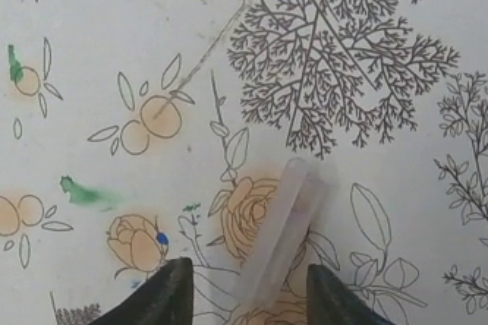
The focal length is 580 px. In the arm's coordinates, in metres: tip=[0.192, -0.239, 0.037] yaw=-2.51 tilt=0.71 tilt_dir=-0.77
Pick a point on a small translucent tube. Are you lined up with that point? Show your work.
Small translucent tube: at (299, 196)
Spot straight below the gripper: (259, 254)
Gap right in the picture: about 0.012 m
Gap up in the picture: about 0.018 m
Picture right, in the arm's axes = (cos(yaw), sin(yaw)) = (cos(-2.51), sin(-2.51)) = (-0.807, -0.590)
Picture up, in the arm's axes = (-sin(yaw), cos(yaw)) = (0.590, -0.807)
Move = gap right * picture right + gap up * picture up = 0.012 * (-0.807, -0.590) + 0.018 * (0.590, -0.807) = (0.001, -0.022) m
New position = tip + move = (0.192, -0.239) + (0.001, -0.022) = (0.193, -0.261) m
Length of the move = sqrt(0.001^2 + (-0.022)^2) = 0.022 m
Lined up (within 0.02 m)? 0.022 >= 0.02, so no
